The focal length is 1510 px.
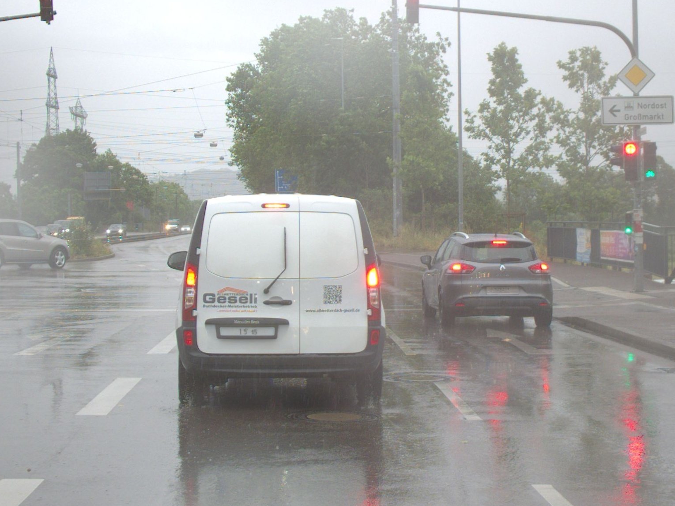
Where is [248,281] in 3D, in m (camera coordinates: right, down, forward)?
(-0.72, 0.23, 12.27)

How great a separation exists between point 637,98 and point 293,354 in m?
21.1

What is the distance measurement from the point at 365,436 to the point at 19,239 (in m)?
39.9

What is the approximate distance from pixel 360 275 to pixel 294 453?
2.54 m

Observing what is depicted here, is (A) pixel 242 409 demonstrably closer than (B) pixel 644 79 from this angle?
Yes

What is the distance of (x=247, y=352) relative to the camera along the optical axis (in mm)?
12266

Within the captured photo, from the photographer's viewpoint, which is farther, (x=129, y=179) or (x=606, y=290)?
(x=606, y=290)

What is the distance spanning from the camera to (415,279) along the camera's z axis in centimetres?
1233

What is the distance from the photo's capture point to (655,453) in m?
32.1

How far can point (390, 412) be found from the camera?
12.3 m

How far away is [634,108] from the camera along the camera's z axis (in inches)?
1256

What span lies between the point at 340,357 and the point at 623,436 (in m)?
21.0

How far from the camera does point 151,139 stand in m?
12.2

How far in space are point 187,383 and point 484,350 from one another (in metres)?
11.1

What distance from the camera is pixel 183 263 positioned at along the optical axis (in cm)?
1493

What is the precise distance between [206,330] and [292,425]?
3.37 feet

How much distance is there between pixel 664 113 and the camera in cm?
3191

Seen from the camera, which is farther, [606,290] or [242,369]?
[606,290]

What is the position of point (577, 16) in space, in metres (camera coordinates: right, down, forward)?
(5.07, -4.97, 31.99)

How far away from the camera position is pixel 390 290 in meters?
12.4

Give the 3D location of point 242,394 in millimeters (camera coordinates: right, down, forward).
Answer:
(-766, 1135, 12198)
